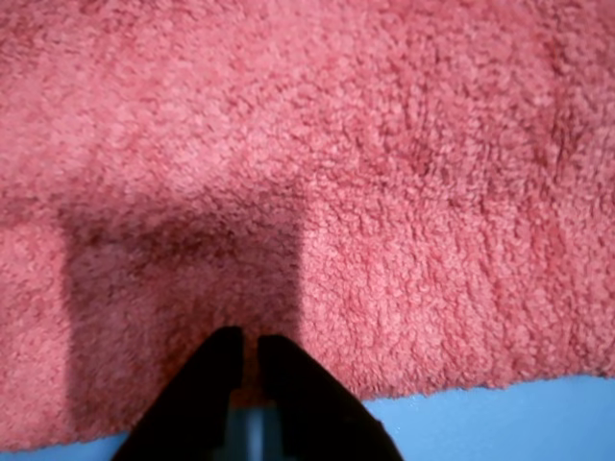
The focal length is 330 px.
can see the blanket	YES
